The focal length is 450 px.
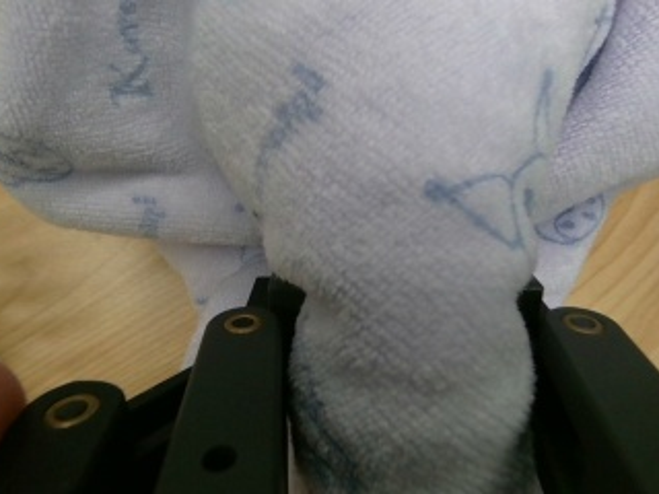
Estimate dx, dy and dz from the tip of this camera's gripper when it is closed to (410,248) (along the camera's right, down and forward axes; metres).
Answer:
(-0.001, -0.006, -0.047)

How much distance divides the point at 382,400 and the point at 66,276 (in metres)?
0.155

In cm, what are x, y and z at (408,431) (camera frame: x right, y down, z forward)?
(1.2, 2.7, 6.5)

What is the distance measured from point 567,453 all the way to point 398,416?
0.082ft

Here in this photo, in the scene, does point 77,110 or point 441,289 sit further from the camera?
point 77,110

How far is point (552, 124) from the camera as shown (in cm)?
7.5

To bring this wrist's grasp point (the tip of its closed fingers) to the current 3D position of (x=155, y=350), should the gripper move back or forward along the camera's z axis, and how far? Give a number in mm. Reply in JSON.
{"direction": "forward", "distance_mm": 67}

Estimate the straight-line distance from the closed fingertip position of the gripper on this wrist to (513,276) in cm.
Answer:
4.6

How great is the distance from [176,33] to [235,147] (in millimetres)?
25

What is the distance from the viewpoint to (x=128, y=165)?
0.092m

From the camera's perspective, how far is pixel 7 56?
80 millimetres

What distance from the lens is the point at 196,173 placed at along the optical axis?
94 mm

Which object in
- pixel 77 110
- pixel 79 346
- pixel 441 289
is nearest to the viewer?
pixel 441 289

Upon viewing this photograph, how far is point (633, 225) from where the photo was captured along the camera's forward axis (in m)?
0.232

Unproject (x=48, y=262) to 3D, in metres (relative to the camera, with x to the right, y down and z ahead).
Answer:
(-0.109, 0.006, 0.174)

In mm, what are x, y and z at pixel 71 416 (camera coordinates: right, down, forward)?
(-35, 23, 61)

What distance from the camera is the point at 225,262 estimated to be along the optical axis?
118mm

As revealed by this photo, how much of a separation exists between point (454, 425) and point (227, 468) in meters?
0.032

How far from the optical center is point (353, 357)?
6.8cm

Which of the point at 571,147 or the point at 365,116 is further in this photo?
the point at 571,147

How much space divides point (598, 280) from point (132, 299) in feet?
0.720

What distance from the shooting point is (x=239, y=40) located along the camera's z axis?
0.068 metres

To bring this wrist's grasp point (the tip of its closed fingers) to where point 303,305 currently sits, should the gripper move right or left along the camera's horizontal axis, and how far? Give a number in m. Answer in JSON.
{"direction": "left", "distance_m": 0.017}

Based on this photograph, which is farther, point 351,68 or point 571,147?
point 571,147

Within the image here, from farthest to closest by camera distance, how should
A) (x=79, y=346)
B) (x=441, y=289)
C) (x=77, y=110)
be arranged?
(x=79, y=346) > (x=77, y=110) > (x=441, y=289)

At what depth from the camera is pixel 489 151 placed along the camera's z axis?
0.218ft

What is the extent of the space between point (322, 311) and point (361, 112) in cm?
3.2
